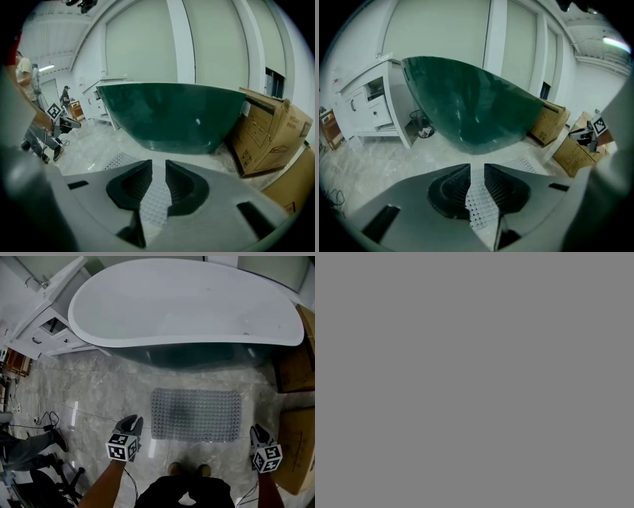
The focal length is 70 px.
viewer distance to the spot at pixel (522,71):
39.8 inches
camera range to the spot at pixel (499,71):
33.1 inches
measured depth of the spot at pixel (516,140):
30.6 inches
further back: the spot at pixel (481,159) or the spot at pixel (530,84):
the spot at pixel (530,84)
line length the spot at pixel (516,140) to the spot at pixel (435,150):
33.9 inches
the spot at pixel (499,71)–the spot at pixel (429,153) distance:
49.7 inches
